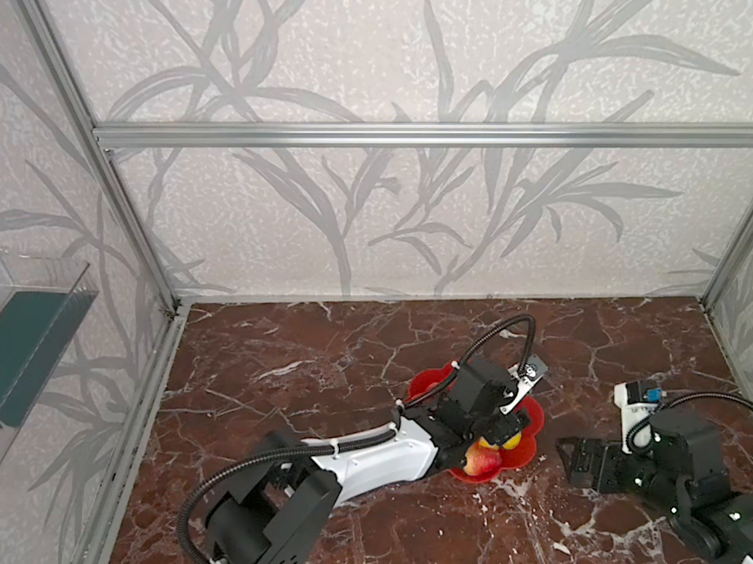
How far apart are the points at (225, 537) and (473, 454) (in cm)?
48.3
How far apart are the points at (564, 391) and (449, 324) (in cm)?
27.6
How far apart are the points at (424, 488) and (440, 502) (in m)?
0.038
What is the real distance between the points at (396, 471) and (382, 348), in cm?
54.0
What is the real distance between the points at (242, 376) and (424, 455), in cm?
58.0
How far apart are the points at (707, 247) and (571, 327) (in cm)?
32.6
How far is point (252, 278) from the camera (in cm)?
123.8
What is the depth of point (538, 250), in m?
1.196
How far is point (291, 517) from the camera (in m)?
0.503
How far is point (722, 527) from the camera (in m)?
0.555
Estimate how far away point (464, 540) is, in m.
0.904
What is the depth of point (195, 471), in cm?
97.9
